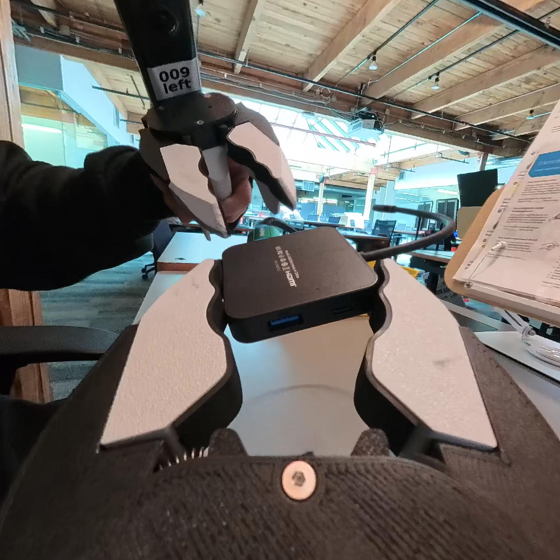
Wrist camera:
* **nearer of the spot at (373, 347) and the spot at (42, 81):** the spot at (373, 347)
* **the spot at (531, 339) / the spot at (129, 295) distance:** 314.5 cm
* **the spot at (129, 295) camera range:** 297.8 cm
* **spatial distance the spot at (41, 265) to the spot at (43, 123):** 589.2 cm
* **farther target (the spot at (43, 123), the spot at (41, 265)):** the spot at (43, 123)
